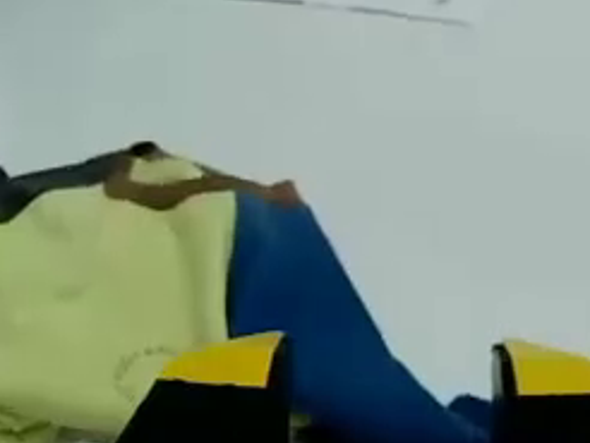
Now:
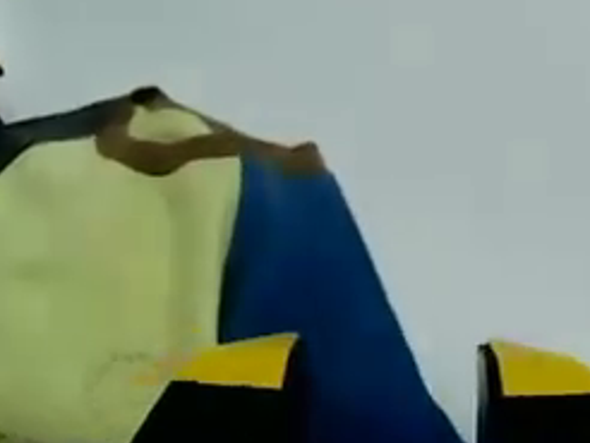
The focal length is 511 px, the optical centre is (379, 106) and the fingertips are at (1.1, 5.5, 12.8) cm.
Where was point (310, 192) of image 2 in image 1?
[291, 220]
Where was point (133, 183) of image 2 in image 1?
[140, 217]
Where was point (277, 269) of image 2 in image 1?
[268, 282]
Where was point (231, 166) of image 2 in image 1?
[227, 198]
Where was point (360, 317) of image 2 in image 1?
[341, 319]
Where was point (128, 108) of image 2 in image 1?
[128, 160]
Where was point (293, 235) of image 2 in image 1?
[280, 255]
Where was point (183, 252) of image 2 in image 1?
[191, 268]
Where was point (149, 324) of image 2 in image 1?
[168, 325]
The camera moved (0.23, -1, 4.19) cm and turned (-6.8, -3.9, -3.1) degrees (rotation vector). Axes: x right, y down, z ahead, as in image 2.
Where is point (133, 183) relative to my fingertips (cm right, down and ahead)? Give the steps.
Match in image 1: (140, 217)
Lens distortion: noticeable, but triangulation still works here
Corrected for the turn = (140, 217) rotated by (6.8, 3.9, 3.1) degrees = (181, 141)
Parallax in x = 181 - 133 = 48 px
Pixels from centre = 181 - 379 = -198 px
Depth = (focal length · move right - pixels from centre · move ahead) / parallax = (511 · 0.23 - (-198) · 4.19) / 48 = (117.53 - (-829.62)) / 48 = 947.15 / 48 = 19.7 cm
Right of the camera ≈ -10.4 cm
Down from the camera ≈ 3.3 cm
From the fingertips = (right, down, depth) - fingertips = (-10.4, 3.3, 19.7) - (1.1, 5.5, 12.8) = (-11.5, -2.2, 6.9) cm
Between the fingers? no
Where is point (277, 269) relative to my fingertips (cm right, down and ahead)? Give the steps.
Match in image 1: (268, 282)
Lens distortion: noticeable, but triangulation still works here
Corrected for the turn = (268, 282) rotated by (6.8, 3.9, 3.1) degrees = (300, 210)
Parallax in y = 210 - 269 = -59 px
Pixels from centre = 210 - 106 = 104 px
Depth = (focal length · move down - pixels from centre · move ahead) / parallax = (511 · (-1) - 104 · 4.19) / (-59) = (-511 - 435.76) / (-59) = -946.76 / (-59) = 16.0 cm
Right of the camera ≈ -3.4 cm
Down from the camera ≈ 5.4 cm
From the fingertips = (right, down, depth) - fingertips = (-3.4, 5.4, 16.0) - (1.1, 5.5, 12.8) = (-4.5, -0.1, 3.2) cm
Between the fingers? no
